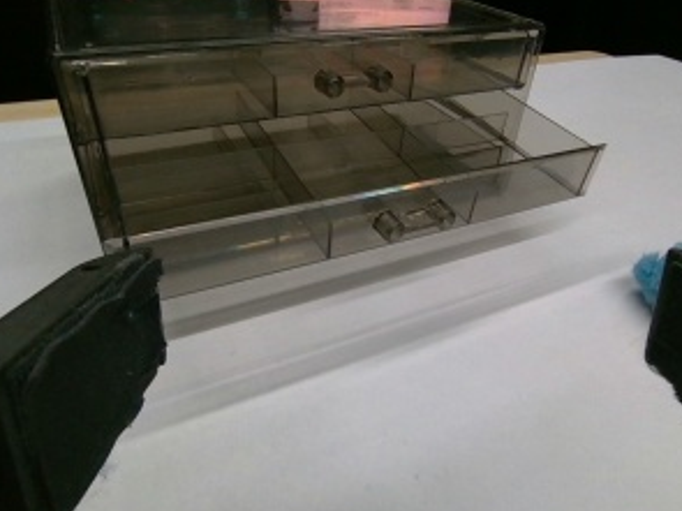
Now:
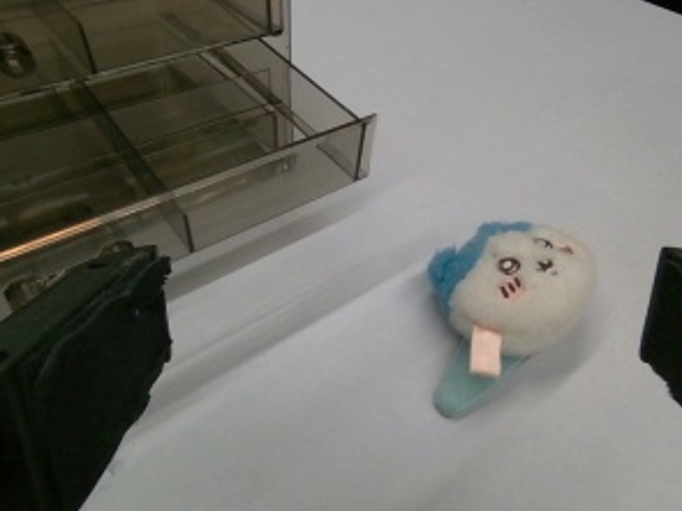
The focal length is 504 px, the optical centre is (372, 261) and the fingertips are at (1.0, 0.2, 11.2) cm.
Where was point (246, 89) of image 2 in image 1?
[475, 129]
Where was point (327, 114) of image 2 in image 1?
[557, 142]
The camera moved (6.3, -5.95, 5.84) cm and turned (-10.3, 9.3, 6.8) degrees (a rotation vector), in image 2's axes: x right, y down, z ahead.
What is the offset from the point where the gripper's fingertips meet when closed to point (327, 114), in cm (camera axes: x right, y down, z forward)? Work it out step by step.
Match in image 1: (557, 142)
Lens distortion: small
Without the rotation = (557, 142) rotated by (10.3, -9.3, -6.8) degrees = (456, 31)
Parallax in x = 456 - 327 = 129 px
Pixels from centre = 456 - 372 = 84 px
Depth = (focal length * move right - pixels from centre * move ahead) / parallax = (504 * 6.3 - 84 * 5.84) / 129 = (3175.2 - 490.56) / 129 = 2684.64 / 129 = 20.8 cm
Right of the camera = (x - centre x) * depth / focal length = (327 - 372) * 20.8 / 504 = -1.9 cm
Down from the camera = (y - centre y) * depth / focal length = (114 - 261) * 20.8 / 504 = -6.1 cm
Offset = (right, down, depth) - fingertips = (-1.9, -6.1, 20.8) - (1.0, 0.2, 11.2) = (-2.9, -6.3, 9.6) cm
Would closing now pinch that exact spot? no
